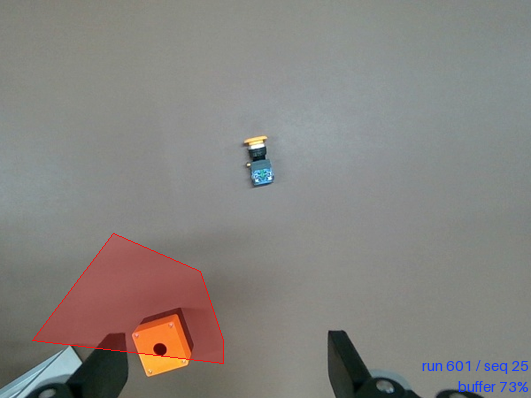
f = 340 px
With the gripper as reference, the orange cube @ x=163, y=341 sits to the left.
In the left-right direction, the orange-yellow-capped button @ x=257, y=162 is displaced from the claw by 2.8cm to the right.
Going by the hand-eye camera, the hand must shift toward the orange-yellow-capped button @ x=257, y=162 up.
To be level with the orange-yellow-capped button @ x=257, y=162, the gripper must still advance 40.3cm.
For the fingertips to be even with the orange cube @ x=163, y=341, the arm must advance 36.4cm.
